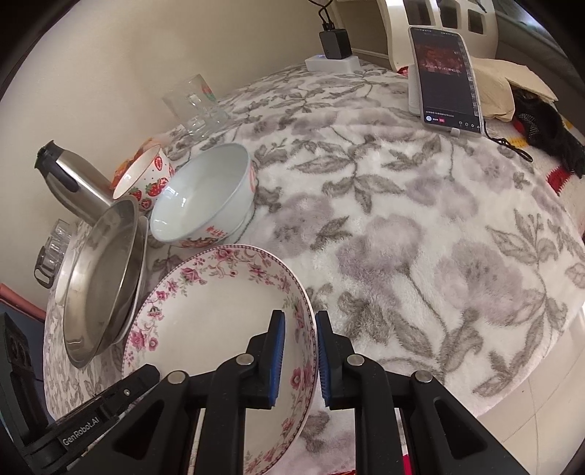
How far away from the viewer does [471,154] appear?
6.21 inches

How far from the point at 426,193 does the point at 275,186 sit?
14.1cm

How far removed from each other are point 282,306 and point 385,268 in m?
0.075

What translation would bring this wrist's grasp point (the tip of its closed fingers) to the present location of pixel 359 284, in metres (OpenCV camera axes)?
(0.042, -0.019, 0.018)

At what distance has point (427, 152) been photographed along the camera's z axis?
17.5 cm

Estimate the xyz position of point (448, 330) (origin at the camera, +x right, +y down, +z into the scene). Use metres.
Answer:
(0.097, 0.046, 0.114)

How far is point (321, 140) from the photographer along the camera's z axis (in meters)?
0.225

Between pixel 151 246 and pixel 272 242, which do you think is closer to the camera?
pixel 272 242

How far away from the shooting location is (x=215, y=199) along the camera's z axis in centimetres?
20.4

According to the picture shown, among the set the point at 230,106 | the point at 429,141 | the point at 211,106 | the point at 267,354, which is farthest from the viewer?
the point at 230,106

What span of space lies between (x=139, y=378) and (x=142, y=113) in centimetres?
64.9

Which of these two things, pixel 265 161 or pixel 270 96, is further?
pixel 270 96

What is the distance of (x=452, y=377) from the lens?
0.101m

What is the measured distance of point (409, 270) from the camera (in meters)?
0.139

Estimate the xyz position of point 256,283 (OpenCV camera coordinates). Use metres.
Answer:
(-0.030, 0.019, 0.163)

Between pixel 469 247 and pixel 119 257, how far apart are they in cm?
37.4

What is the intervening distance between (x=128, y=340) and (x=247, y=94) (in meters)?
0.492

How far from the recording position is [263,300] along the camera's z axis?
159 mm

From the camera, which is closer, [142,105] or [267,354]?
[267,354]

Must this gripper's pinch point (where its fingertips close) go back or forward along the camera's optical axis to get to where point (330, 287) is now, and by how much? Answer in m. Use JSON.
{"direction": "forward", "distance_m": 0.024}

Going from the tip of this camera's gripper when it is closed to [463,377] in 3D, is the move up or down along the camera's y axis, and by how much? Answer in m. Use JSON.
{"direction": "down", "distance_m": 0.039}

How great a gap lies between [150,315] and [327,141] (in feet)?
0.831

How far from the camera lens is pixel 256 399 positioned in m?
0.065

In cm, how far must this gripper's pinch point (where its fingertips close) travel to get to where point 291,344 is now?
1.9

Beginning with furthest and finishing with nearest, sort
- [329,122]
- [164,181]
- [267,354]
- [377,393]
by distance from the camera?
[164,181], [329,122], [267,354], [377,393]

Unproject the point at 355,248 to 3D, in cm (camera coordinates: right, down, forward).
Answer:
(4.3, -0.7, 15.9)

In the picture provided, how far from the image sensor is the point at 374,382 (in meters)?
0.064
